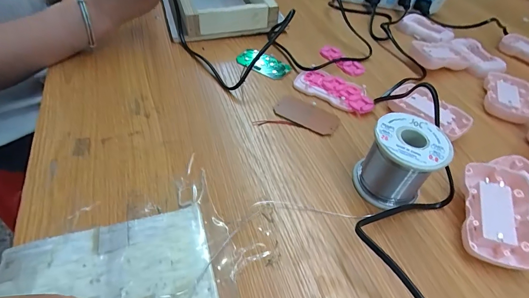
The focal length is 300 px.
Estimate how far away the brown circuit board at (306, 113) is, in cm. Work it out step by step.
Opposite edges: (277, 101), (337, 128)
Real span ≈ 7.7 cm
Span in the image = √((337 − 277)² + (128 − 101)²) = 66 px
Depth = focal length × real span / span in the image = 300 × 7.7 / 66 = 35.0 cm
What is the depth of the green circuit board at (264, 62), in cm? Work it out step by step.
Opposite edges: (240, 53), (286, 74)
Real span ≈ 7.0 cm
Span in the image = √((286 − 240)² + (74 − 53)²) = 51 px
Depth = focal length × real span / span in the image = 300 × 7.0 / 51 = 41.2 cm
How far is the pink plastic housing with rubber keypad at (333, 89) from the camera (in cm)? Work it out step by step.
Opposite edges: (297, 76), (374, 107)
Real span ≈ 10.5 cm
Span in the image = √((374 − 297)² + (107 − 76)²) = 83 px
Depth = focal length × real span / span in the image = 300 × 10.5 / 83 = 38.0 cm
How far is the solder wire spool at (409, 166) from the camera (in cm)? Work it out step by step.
Opposite edges: (425, 119), (380, 208)
Real span ≈ 9.0 cm
Span in the image = √((425 − 380)² + (208 − 119)²) = 100 px
Depth = focal length × real span / span in the image = 300 × 9.0 / 100 = 27.0 cm
